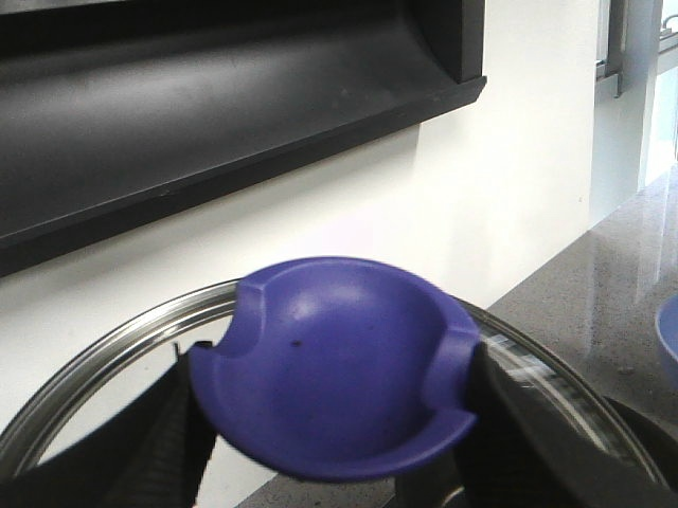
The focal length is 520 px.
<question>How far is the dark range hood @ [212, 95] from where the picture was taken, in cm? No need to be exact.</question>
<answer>33 cm.</answer>
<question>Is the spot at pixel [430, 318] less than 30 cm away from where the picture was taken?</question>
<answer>Yes.</answer>
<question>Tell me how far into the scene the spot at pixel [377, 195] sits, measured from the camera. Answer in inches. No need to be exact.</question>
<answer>20 in.</answer>
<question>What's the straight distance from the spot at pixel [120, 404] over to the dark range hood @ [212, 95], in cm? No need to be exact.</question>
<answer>28 cm.</answer>
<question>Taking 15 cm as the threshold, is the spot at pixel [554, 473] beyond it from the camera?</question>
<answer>No.</answer>
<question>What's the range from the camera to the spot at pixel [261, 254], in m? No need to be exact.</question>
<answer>0.43 m.</answer>
